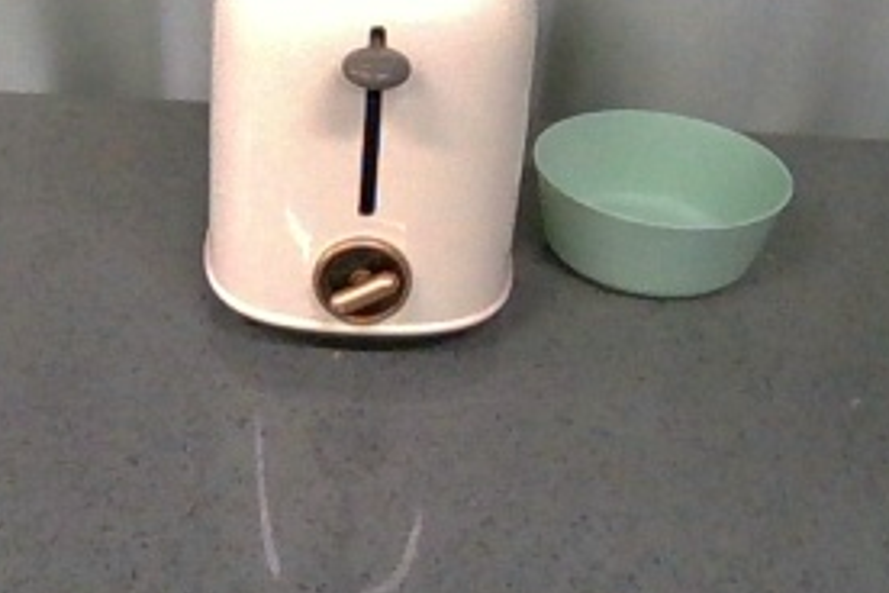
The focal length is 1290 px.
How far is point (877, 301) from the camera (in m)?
0.60
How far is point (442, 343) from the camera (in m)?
0.56
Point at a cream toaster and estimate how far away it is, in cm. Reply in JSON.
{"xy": [375, 56], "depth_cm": 46.0}
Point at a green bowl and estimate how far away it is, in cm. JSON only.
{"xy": [655, 227], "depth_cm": 56.1}
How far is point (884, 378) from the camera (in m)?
0.55
